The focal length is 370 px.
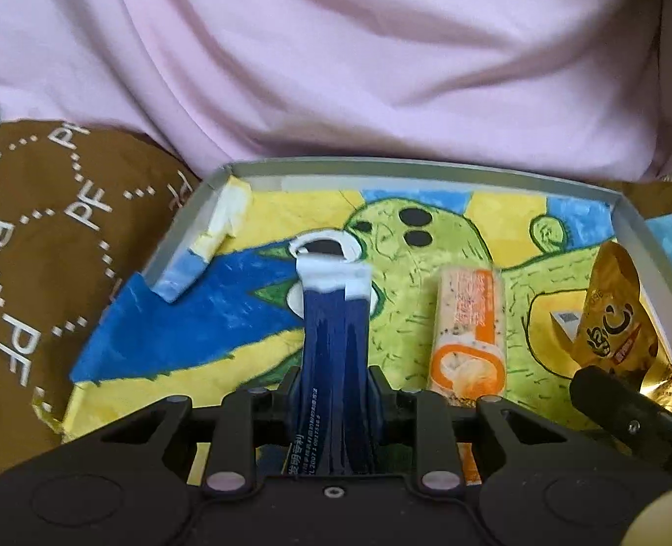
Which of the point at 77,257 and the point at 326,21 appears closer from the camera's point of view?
the point at 77,257

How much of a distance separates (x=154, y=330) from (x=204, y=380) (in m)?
0.044

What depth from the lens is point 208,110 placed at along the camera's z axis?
284 millimetres

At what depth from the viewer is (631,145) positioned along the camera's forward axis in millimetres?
273

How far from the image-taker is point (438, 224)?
10.58 inches

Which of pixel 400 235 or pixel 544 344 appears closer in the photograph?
pixel 544 344

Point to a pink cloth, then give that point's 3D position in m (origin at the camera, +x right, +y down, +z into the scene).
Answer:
[330, 57], at (-0.004, -0.179, 0.267)

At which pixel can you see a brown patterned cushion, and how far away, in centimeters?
(26, 253), 15.8 centimeters

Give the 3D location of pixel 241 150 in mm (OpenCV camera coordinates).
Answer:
(-82, -107, 302)

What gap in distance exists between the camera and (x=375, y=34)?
0.868ft

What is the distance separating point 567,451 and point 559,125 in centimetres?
32.5

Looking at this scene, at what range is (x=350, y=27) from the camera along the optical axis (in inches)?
10.36

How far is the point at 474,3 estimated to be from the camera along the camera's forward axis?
0.241 metres

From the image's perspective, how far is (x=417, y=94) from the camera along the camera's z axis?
10.85 inches

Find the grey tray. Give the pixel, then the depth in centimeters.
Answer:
(409, 168), 28.4 centimeters

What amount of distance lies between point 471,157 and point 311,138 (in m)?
0.133

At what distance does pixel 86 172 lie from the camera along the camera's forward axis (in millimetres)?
202

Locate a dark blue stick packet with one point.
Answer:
[334, 342]

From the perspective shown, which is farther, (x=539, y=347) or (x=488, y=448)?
(x=539, y=347)

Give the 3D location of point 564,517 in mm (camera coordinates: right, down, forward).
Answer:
(38, 40, 42)

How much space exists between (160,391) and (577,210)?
336mm

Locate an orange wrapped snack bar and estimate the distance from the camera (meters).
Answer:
(470, 332), 0.163 meters
